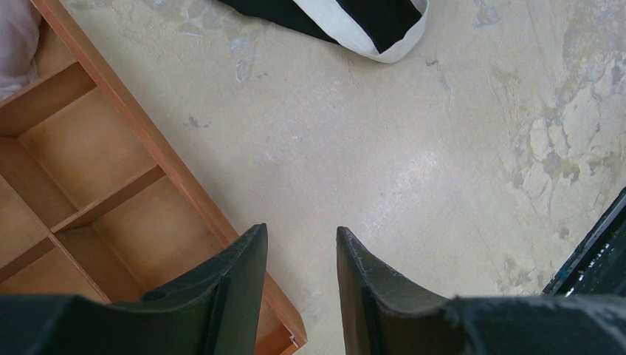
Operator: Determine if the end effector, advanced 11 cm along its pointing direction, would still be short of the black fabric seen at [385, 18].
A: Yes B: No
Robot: A
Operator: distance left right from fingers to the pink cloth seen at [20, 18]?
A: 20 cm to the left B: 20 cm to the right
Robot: A
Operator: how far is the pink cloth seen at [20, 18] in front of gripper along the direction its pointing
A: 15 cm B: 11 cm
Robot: A
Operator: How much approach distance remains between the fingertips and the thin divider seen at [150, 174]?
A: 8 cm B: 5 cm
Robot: A
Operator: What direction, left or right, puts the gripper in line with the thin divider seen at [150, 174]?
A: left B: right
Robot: A
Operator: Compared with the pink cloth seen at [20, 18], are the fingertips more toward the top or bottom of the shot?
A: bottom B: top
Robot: A
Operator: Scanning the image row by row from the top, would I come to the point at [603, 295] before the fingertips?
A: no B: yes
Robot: A
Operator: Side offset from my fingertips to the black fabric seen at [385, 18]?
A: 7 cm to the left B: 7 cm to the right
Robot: B
